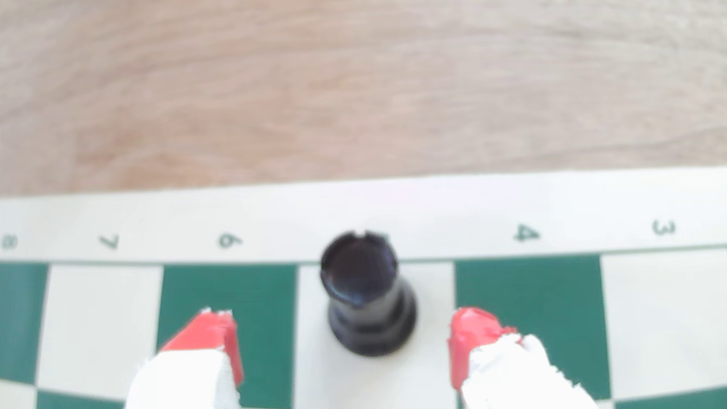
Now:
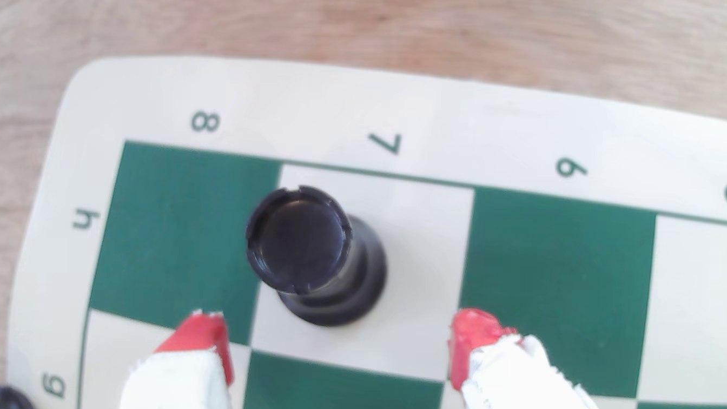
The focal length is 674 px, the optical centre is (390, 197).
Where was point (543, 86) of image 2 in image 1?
[214, 184]
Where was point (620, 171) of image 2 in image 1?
[270, 237]
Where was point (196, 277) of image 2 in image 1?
[6, 344]
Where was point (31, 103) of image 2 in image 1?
out of view
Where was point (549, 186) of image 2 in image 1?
[216, 256]
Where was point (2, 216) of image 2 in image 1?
out of view
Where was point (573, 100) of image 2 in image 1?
[235, 190]
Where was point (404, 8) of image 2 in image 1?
[125, 147]
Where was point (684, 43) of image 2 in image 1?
[333, 126]
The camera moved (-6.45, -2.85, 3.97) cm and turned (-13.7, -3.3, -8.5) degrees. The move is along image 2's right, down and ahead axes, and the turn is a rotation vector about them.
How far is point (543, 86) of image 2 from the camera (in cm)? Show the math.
Same point in image 1: (214, 184)
Lens distortion: small
With the camera's turn undone = (214, 184) rotated by (13.7, 3.3, 8.5) degrees = (265, -3)
Shift in x = 265 - 543 = -278 px
Pixels from centre = 265 - 390 = -125 px
Depth = (focal length * move right - pixels from centre * move ahead) / shift = (674 * (-6.45) - (-125) * 3.97) / (-278) = (-4347.3 - (-496.25)) / (-278) = -3851.05 / (-278) = 13.9 cm
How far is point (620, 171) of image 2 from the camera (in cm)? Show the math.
Same point in image 1: (270, 237)
Lens distortion: too large to triangulate
Depth by eye: about 12.7 cm
